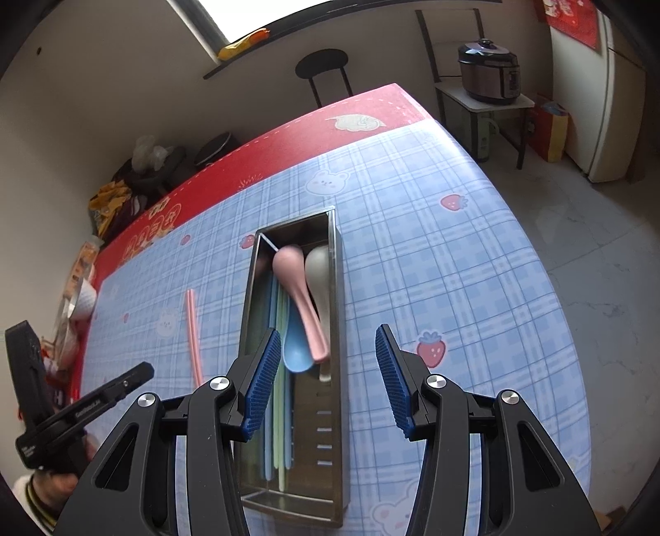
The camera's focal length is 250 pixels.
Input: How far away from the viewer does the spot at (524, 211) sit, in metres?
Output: 0.89 metres.
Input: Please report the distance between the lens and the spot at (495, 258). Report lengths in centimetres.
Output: 20 centimetres.
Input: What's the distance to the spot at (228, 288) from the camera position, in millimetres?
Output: 317 millimetres.
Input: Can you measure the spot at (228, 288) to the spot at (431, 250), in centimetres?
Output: 25 centimetres.
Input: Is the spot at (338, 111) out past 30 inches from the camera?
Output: No.
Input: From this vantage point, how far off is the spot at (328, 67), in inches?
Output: 33 inches.
